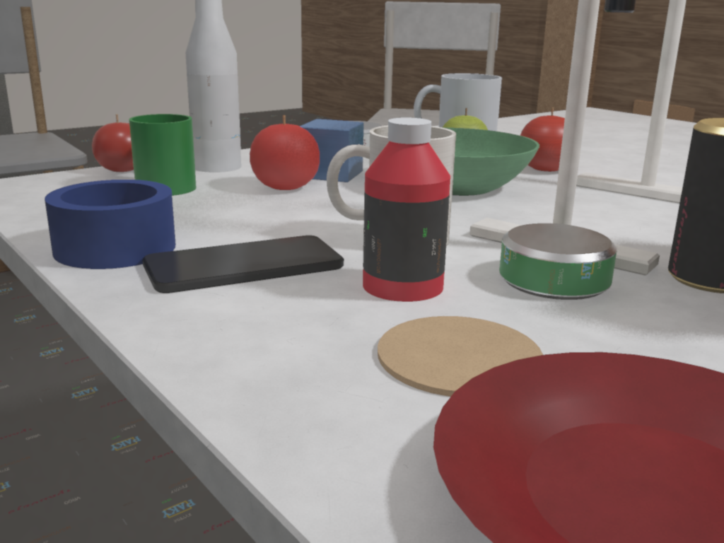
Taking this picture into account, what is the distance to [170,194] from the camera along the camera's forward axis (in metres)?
0.600

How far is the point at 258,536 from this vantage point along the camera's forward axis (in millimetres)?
324

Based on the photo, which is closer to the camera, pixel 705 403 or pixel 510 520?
pixel 510 520

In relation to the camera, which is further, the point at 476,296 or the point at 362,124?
the point at 362,124

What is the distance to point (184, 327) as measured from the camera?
18.61 inches

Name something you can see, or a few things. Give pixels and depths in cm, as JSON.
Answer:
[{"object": "can", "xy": [557, 261], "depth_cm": 51.4}]

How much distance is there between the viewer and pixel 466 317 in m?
0.485

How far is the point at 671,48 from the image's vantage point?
75.5 centimetres

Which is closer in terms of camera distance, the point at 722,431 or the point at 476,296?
the point at 722,431

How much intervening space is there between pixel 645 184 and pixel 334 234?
0.377 m

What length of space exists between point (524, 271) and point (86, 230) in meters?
0.333

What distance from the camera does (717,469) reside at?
33.2 cm

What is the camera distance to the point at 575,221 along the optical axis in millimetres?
715

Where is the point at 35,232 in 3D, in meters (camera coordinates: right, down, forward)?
(-0.293, -0.035, 0.650)

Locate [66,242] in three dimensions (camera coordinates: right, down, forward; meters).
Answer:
(-0.231, -0.023, 0.565)

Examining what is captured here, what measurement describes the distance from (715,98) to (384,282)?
9.796 feet

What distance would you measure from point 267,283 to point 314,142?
28.8 cm

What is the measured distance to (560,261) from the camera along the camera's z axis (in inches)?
20.22
